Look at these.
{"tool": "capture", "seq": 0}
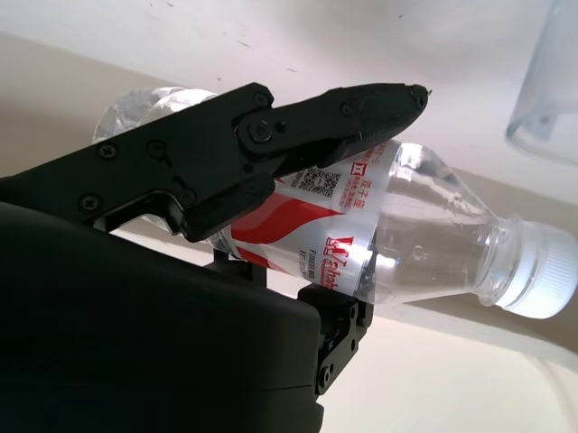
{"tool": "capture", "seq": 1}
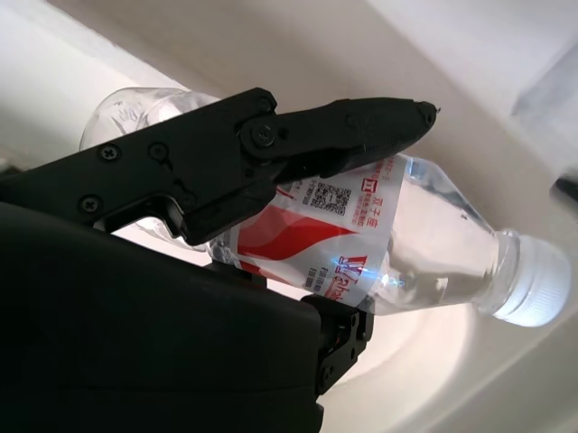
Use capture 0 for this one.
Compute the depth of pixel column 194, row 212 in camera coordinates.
7.7 cm
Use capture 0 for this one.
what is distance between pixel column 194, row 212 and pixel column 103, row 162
2.0 cm
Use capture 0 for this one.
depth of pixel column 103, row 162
7.0 cm
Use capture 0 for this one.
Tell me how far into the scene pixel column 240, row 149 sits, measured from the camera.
8.2 cm
